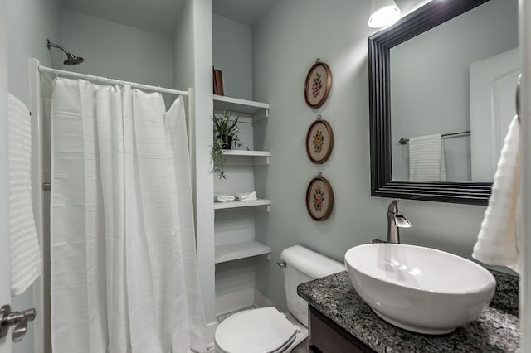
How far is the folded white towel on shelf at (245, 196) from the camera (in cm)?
210.2
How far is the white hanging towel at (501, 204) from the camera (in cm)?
50.7
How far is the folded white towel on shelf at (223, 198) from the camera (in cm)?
201.2
